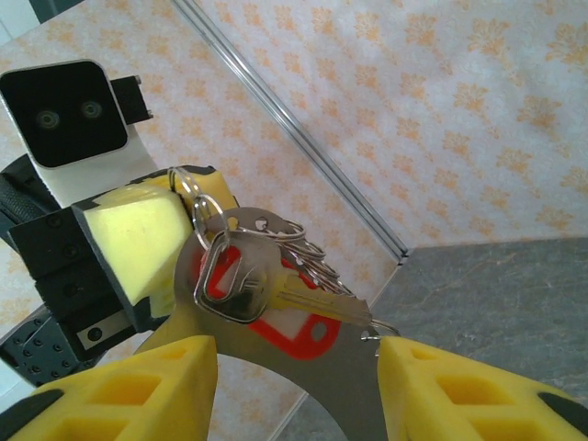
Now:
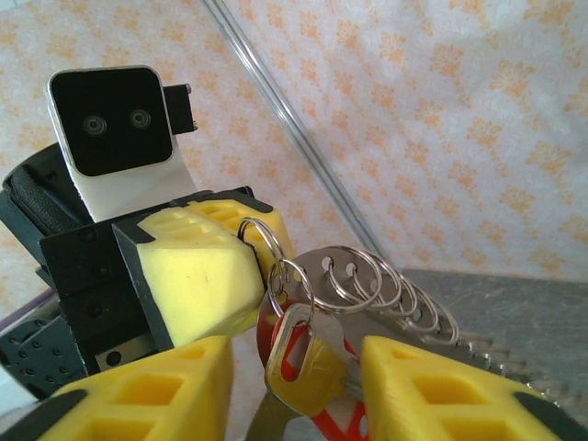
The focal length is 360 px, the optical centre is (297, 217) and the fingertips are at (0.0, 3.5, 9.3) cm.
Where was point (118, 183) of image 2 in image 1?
[82, 174]
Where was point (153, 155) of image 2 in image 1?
[110, 143]
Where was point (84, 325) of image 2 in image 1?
[62, 304]
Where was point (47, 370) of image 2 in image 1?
[51, 366]
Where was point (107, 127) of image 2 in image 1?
[60, 120]
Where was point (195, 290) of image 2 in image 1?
[135, 242]
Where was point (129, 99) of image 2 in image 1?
[77, 92]
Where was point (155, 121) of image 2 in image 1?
[107, 111]
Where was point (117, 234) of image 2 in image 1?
[75, 212]
